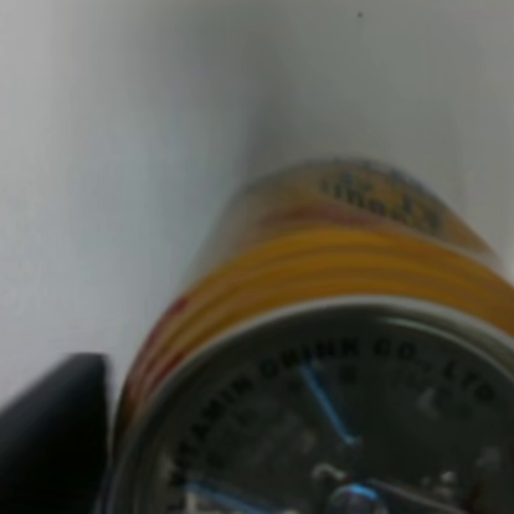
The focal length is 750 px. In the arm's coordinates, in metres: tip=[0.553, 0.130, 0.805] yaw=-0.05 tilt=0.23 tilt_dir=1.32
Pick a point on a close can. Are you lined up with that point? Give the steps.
Close can: at (358, 289)
Where the gripper would land: (344, 405)
Error right in the picture ≈ -0.002 m
Error up in the picture ≈ 0.027 m
Picture right, in the arm's axes = (cos(yaw), sin(yaw)) = (cos(-0.05), sin(-0.05)) = (0.999, -0.050)
Picture up, in the arm's axes = (-sin(yaw), cos(yaw)) = (0.050, 0.999)
Move = error right × picture right + error up × picture up = -0.002 × (0.999, -0.050) + 0.027 × (0.050, 0.999) = (-0.001, 0.027) m
Target = tip + move = (0.553, 0.130) + (-0.001, 0.027) = (0.552, 0.157) m
Length of the move = √((-0.001)² + 0.027²) = 0.027 m
Lined up (within 0.02 m)? 0.027 ≥ 0.02, so no
